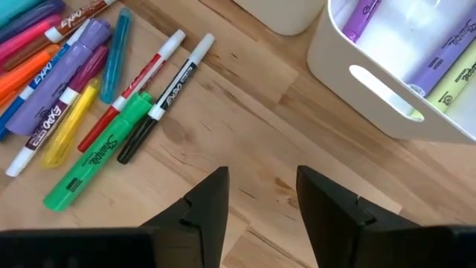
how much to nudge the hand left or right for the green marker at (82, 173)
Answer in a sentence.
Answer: The off-center distance of the green marker at (82, 173) from the gripper centerline is 5.6 inches to the left.
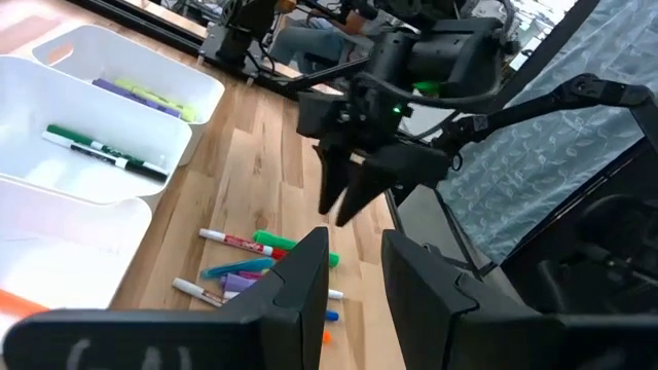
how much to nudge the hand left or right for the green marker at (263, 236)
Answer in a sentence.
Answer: The off-center distance of the green marker at (263, 236) from the gripper centerline is 3.8 inches to the left.
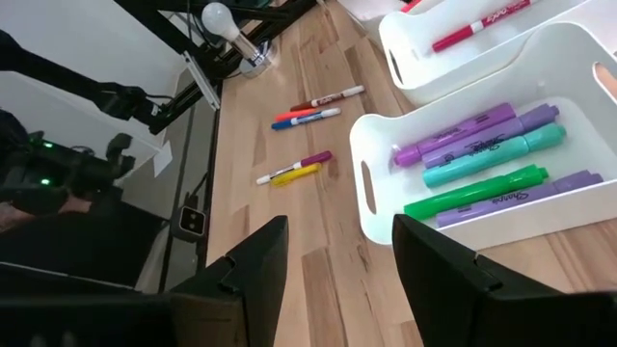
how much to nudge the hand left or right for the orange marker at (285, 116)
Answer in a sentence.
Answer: The off-center distance of the orange marker at (285, 116) from the gripper centerline is 2.3 inches to the left.
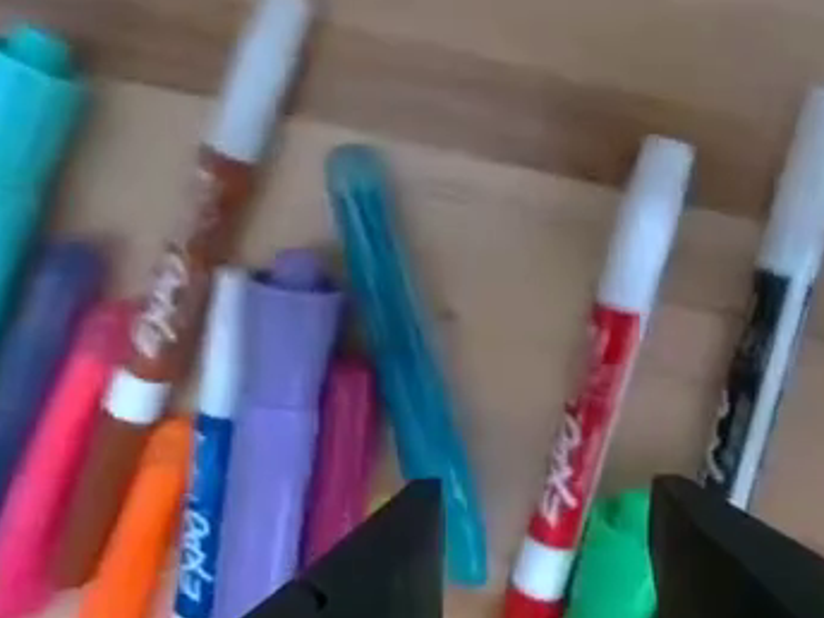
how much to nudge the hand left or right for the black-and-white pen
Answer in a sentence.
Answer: The off-center distance of the black-and-white pen from the gripper centerline is 1.8 inches to the right.
